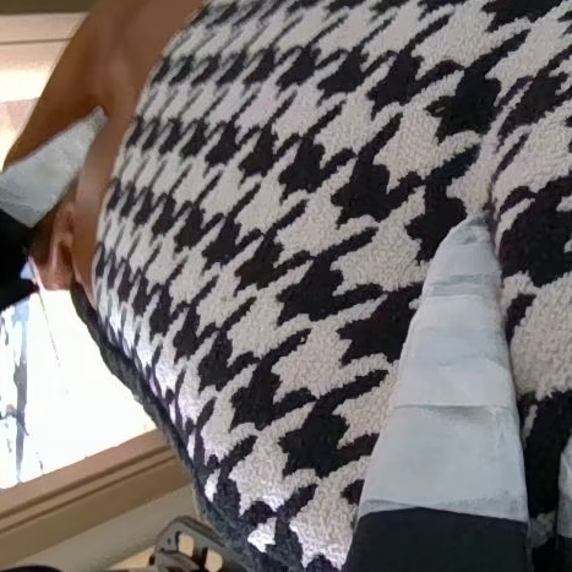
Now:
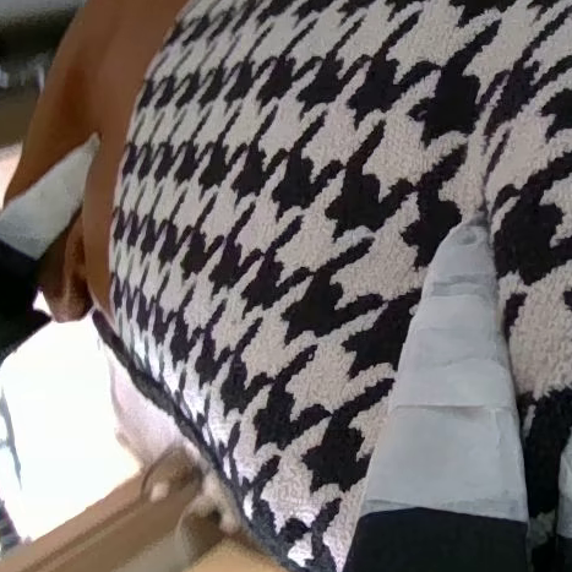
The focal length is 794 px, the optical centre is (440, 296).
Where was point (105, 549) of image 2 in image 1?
[122, 490]
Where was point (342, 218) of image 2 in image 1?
moved
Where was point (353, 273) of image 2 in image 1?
moved
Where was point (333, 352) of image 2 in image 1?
moved
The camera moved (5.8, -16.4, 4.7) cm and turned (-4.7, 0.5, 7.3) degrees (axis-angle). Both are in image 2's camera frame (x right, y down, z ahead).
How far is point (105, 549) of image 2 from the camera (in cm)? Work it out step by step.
Match in image 1: (122, 490)
Lens distortion: small
Corrected for the turn = (122, 490) rotated by (4.7, -0.5, -7.3) degrees = (143, 461)
Shift in y = 461 - 549 = -88 px
Pixels from centre = 461 - 296 = 165 px
Depth = (focal length * move down - pixels from centre * move ahead) / shift = (794 * (-16.4) - 165 * 4.7) / (-88) = (-13021.6 - 775.5) / (-88) = -13797.1 / (-88) = 156.8 cm
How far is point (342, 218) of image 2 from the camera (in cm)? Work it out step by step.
Match in image 1: it moved, so can't triangulate
Depth ~ 17.5 cm
